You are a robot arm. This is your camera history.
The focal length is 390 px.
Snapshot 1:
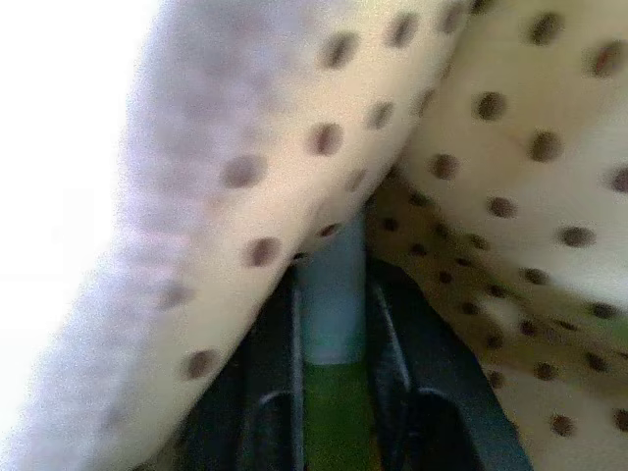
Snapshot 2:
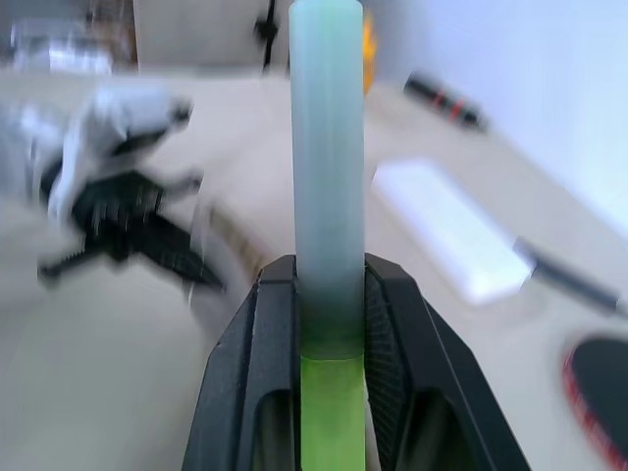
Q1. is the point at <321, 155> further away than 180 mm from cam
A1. no

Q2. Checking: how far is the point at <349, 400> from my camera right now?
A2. 89 mm

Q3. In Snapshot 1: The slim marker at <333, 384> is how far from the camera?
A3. 81 mm

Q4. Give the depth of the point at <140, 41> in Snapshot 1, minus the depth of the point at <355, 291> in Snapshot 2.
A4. -33 mm

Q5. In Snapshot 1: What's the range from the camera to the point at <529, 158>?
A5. 57 mm

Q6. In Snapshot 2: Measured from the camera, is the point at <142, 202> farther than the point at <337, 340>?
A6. yes

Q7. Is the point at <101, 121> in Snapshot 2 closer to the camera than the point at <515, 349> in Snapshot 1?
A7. no

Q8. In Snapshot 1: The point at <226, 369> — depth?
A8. 61 mm

